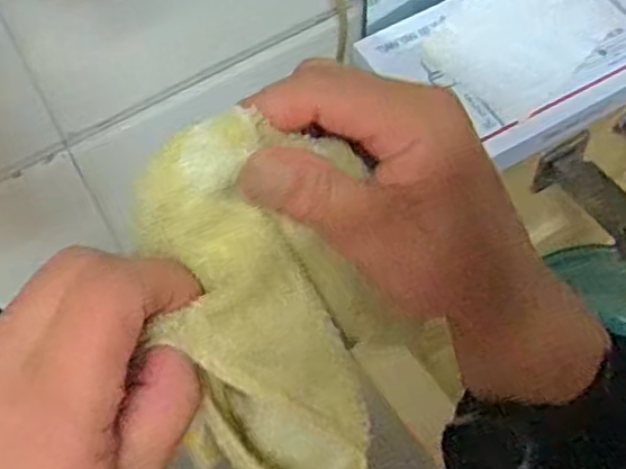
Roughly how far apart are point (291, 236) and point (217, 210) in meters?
0.032

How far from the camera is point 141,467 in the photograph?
218 millimetres

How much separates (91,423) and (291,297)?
71mm

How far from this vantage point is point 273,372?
0.774 ft

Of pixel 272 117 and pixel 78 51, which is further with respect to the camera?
pixel 78 51

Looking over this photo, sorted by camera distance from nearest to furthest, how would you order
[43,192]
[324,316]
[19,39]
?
[324,316] → [19,39] → [43,192]

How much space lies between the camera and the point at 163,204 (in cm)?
22.9

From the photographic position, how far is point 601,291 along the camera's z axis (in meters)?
0.894

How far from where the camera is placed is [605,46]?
49.0cm

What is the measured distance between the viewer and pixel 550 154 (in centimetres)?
73.9

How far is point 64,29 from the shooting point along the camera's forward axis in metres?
0.380

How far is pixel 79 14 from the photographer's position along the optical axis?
1.241 feet

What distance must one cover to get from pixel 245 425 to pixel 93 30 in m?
0.241

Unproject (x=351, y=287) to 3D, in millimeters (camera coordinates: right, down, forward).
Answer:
(13, 18, 252)

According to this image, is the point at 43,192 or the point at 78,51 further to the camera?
the point at 43,192

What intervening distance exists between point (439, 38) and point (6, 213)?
0.302 metres

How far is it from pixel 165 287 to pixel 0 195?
262mm

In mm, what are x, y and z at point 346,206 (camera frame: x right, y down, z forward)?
(11, -9, 233)

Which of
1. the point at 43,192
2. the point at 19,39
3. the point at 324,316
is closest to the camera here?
the point at 324,316

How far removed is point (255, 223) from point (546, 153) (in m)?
0.578

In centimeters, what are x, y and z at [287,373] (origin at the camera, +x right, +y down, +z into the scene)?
(-0.9, 4.5, 23.6)

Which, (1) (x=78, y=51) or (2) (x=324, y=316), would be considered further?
(1) (x=78, y=51)

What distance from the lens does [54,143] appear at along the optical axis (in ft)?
1.405
